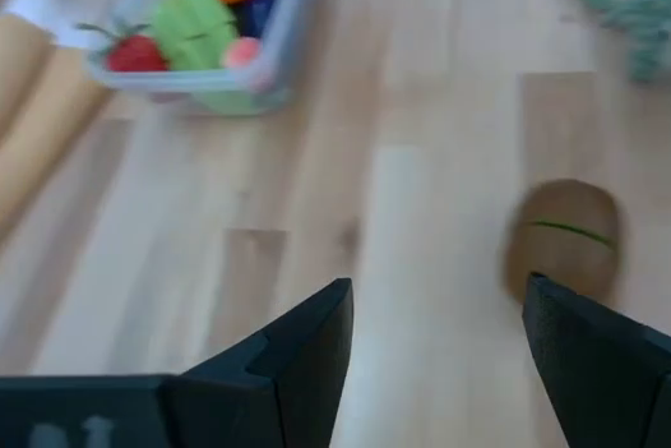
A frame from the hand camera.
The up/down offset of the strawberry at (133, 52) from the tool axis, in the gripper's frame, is 7 cm up.
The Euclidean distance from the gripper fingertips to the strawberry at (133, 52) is 24 cm.
